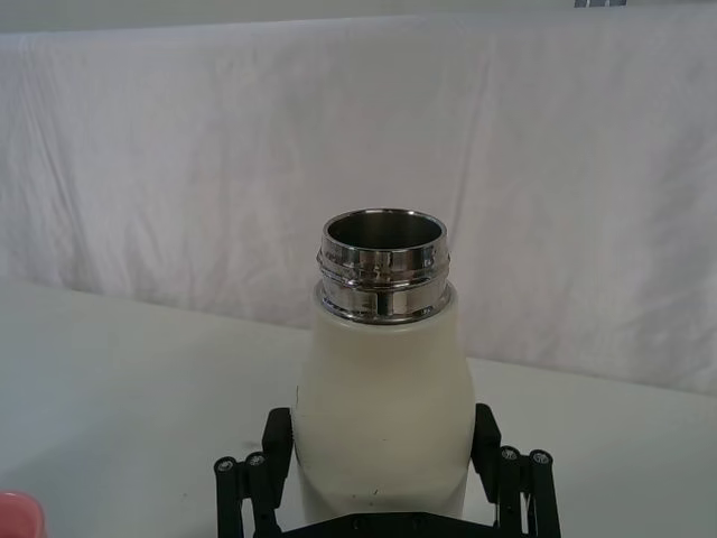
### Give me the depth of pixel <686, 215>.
Pixel <686, 215> appears at a camera distance of 39.1 centimeters.

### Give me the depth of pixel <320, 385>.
Pixel <320, 385> appears at a camera distance of 14.5 centimeters.

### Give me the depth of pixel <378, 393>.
Pixel <378, 393> appears at a camera distance of 13.9 centimeters.

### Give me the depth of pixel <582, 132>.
Pixel <582, 132> appears at a camera distance of 38.8 centimeters.

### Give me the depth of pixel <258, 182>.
Pixel <258, 182> appears at a camera distance of 50.7 centimeters.

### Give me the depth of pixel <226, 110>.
Pixel <226, 110> appears at a camera distance of 48.4 centimeters.

